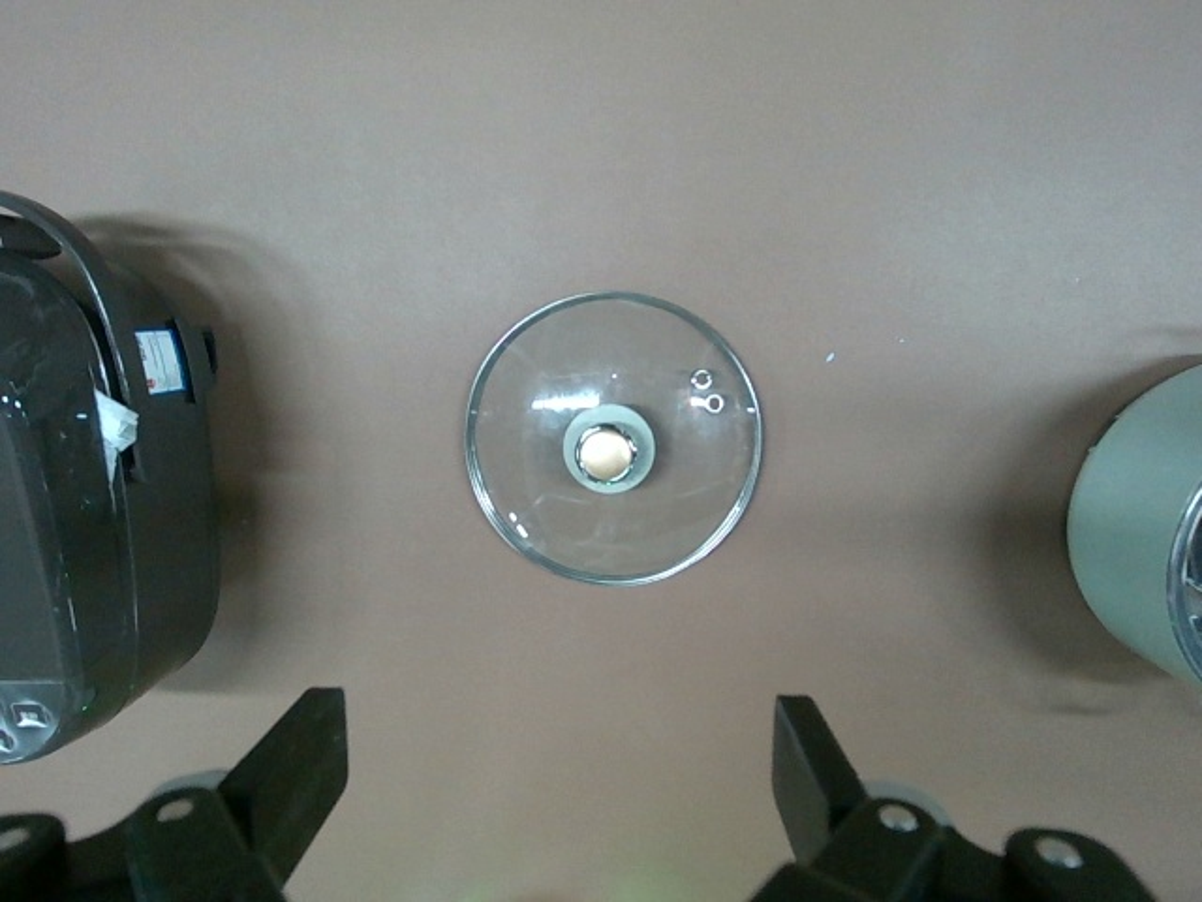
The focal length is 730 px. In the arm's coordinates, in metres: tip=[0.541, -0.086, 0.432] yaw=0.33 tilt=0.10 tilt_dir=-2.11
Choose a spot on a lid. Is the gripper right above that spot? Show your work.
Lid: at (615, 427)
Going straight down, the gripper lands at: (634, 462)
Offset right in the image ~ -0.015 m
Offset up in the image ~ 0.025 m
Image right, in the arm's axes = (cos(yaw), sin(yaw)) = (cos(0.33), sin(0.33)) = (0.946, 0.324)
Image up, in the arm's axes = (-sin(yaw), cos(yaw)) = (-0.324, 0.946)
Move = offset right * image right + offset up * image up = -0.015 * (0.946, 0.324) + 0.025 * (-0.324, 0.946) = (-0.022, 0.019) m
Goal = tip + move = (0.541, -0.086) + (-0.022, 0.019) = (0.519, -0.067) m
Distance to move = sqrt((-0.022)**2 + 0.019**2) = 0.029 m
Lined up (within 0.02 m)? 0.029 >= 0.02, so no
